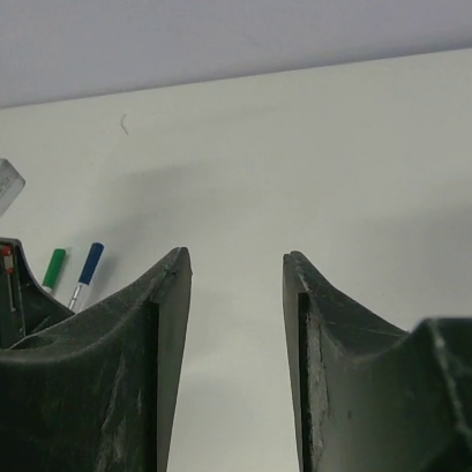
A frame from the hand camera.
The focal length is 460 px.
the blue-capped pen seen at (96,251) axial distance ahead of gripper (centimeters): 17.0
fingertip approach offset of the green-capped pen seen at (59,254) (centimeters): 17.2
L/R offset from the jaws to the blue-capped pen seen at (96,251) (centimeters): left by 15.6
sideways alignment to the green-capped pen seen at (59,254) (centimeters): left by 19.7
